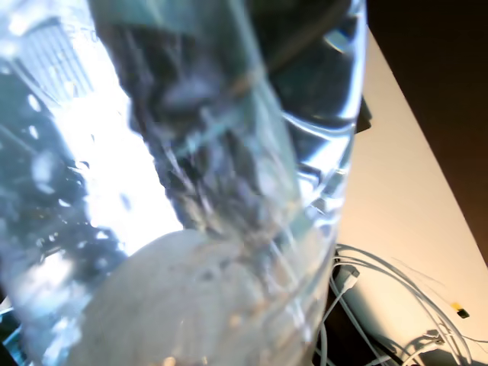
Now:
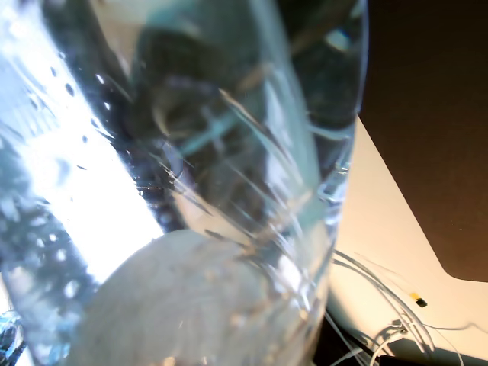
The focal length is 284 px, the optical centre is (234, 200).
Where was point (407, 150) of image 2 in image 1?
[464, 152]
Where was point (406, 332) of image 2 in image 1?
[442, 342]
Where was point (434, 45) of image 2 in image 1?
out of view
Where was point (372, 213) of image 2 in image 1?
[416, 217]
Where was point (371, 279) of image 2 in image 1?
[408, 286]
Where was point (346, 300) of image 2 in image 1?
[377, 306]
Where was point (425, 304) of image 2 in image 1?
[467, 315]
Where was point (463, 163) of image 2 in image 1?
out of view
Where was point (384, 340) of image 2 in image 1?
[416, 350]
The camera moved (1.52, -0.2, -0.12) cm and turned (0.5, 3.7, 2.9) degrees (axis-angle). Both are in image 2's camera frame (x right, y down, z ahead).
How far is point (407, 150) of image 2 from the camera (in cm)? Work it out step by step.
Match in image 1: (464, 152)
Lens distortion: too large to triangulate
Estimated depth: about 18.8 cm
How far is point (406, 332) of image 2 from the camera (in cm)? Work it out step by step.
Match in image 1: (442, 342)
Lens distortion: small
With the camera's turn undone = (442, 342) rotated by (-0.5, -3.7, -2.9) degrees = (422, 329)
Shift in x = 422 - 406 = 16 px
Pixels from centre = 422 - 234 = 188 px
Depth = (focal length * move right - pixels from centre * move ahead) / shift = (284 * 1.52 - 188 * (-0.12)) / 16 = (431.68 - (-22.56)) / 16 = 454.24 / 16 = 28.4 cm
